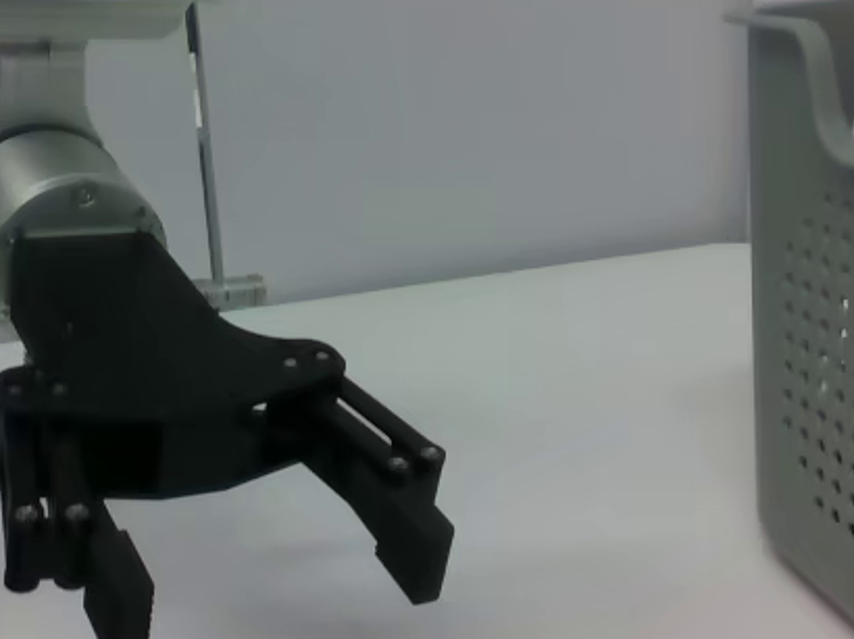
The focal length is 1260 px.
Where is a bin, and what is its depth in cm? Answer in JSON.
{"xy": [834, 346], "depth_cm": 40.4}
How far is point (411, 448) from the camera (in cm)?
34.8
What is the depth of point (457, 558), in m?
0.495
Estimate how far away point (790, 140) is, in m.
0.408
